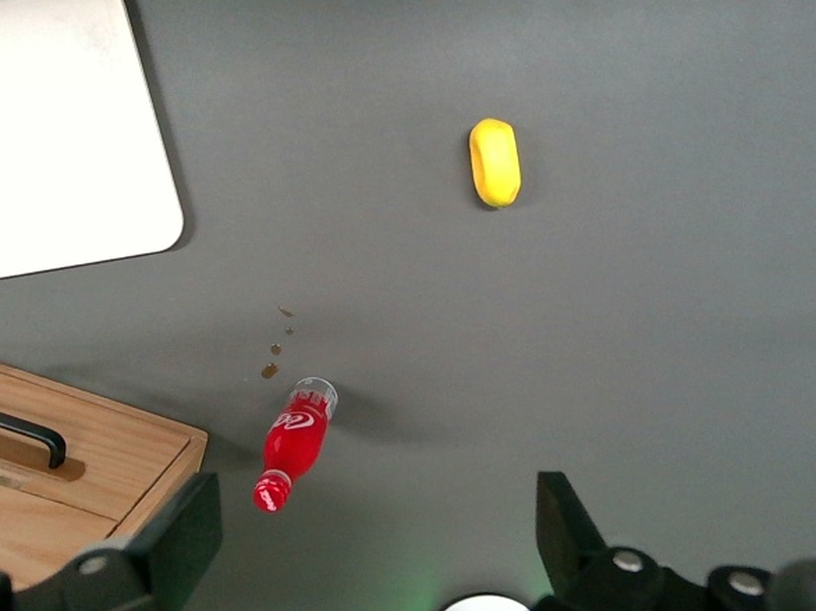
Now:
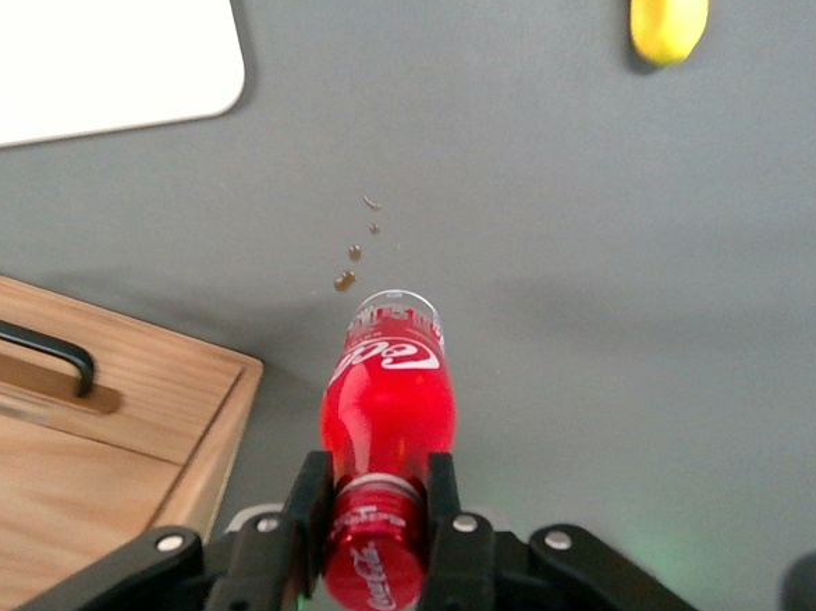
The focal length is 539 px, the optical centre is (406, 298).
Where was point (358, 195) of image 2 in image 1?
[275, 306]
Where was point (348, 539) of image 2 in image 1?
moved
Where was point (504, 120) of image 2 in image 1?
[384, 248]
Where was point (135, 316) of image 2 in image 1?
[111, 398]
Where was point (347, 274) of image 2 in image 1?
[271, 365]
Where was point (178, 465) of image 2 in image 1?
[116, 521]
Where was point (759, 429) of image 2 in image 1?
[636, 493]
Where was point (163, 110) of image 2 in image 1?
[127, 248]
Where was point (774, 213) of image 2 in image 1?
[618, 313]
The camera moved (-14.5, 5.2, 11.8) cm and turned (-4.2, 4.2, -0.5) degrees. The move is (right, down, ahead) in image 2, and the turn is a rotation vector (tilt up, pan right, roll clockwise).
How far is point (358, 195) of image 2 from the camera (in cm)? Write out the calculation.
In image 1: (275, 306)
Lens distortion: small
With the camera's turn undone = (275, 306) rotated by (4.2, -4.2, 0.5) degrees = (232, 265)
Parallax in x = 232 - 358 = -126 px
Pixels from centre = 232 - 406 = -174 px
Depth = (focal length * move right - pixels from centre * move ahead) / parallax = (539 * (-14.5) - (-174) * 11.8) / (-126) = (-7815.5 - (-2053.2)) / (-126) = -5762.3 / (-126) = 45.7 cm
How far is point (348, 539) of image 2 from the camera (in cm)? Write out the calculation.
In image 1: it moved, so can't triangulate
Depth by eye: about 12.6 cm
